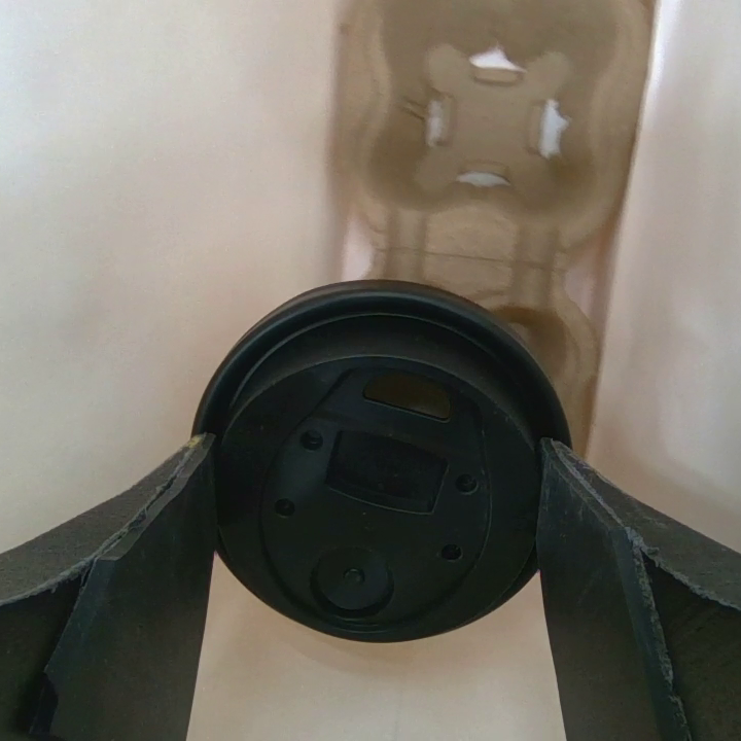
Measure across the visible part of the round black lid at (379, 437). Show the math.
True size ≈ 8.0 cm
Edge pixels: (328, 633), (420, 284)
Apparent size = √((420 - 328)² + (633 - 284)²) = 361 px
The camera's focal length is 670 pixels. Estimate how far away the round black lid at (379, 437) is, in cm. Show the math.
Depth = focal length × true size / apparent size = 670 × 8.0 / 361 = 14.8 cm
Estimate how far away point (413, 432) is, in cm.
13.8
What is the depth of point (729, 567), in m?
0.082
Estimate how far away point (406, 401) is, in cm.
14.0
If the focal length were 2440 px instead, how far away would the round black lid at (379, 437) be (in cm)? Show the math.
Depth = focal length × true size / apparent size = 2440 × 8.0 / 361 = 54.1 cm
